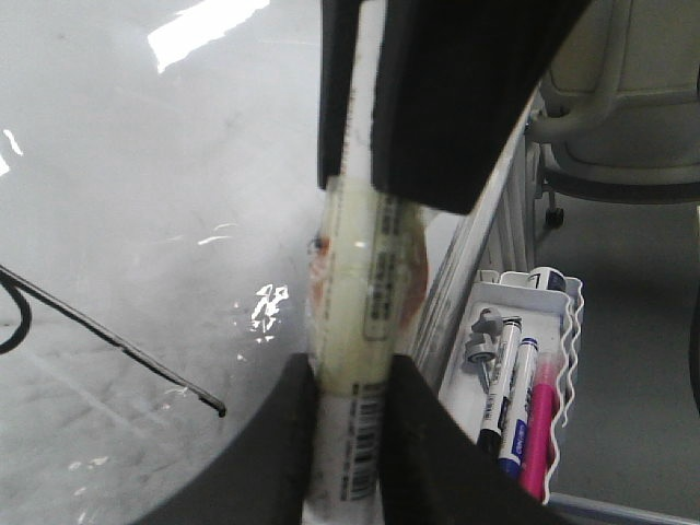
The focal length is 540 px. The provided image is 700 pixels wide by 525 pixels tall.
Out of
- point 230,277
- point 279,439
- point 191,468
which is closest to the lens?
point 279,439

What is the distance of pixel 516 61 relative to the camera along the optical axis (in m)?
0.076

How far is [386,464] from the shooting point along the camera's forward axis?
0.099 m

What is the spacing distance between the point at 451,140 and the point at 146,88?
0.211 metres

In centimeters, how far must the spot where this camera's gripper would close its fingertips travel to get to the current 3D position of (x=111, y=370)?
10.1

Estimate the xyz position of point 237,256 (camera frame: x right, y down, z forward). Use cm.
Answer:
(-4.8, 0.7, 23.0)

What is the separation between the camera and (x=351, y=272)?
0.093 m

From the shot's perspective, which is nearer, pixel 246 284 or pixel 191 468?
pixel 191 468

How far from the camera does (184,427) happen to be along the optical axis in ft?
0.596

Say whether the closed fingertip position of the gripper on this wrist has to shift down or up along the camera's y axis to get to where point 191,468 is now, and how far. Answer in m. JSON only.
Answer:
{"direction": "down", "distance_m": 0.041}

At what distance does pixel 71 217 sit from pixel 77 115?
0.167 ft

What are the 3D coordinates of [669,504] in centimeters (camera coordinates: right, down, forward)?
(64.2, 53.1, 109.2)

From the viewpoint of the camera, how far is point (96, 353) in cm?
17.9

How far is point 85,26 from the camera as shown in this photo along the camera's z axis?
0.253 m

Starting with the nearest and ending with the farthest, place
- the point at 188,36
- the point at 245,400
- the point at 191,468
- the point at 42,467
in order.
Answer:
the point at 42,467
the point at 191,468
the point at 245,400
the point at 188,36

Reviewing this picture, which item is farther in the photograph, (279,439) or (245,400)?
(245,400)

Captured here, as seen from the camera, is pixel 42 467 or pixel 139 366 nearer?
pixel 42 467

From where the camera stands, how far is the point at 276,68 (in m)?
0.316

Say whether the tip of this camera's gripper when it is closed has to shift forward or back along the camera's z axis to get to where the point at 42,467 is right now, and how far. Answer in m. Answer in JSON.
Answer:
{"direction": "forward", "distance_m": 0.039}

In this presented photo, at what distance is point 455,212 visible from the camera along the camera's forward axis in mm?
89

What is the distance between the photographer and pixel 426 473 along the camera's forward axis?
7.3 cm

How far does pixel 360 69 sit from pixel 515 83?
2.7 centimetres

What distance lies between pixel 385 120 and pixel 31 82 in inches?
7.81

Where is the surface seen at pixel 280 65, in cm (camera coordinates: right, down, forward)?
(-4.1, -10.4, 32.0)

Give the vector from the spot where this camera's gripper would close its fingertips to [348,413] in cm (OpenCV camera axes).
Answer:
(0.0, -0.2, -2.0)

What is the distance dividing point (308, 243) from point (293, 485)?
0.594 ft
